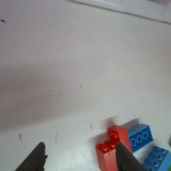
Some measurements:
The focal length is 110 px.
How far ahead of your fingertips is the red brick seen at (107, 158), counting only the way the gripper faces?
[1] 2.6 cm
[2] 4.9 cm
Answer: 2
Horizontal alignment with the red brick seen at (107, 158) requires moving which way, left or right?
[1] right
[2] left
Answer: 1
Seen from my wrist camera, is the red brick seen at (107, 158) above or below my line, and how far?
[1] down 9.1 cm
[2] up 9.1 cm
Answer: 1
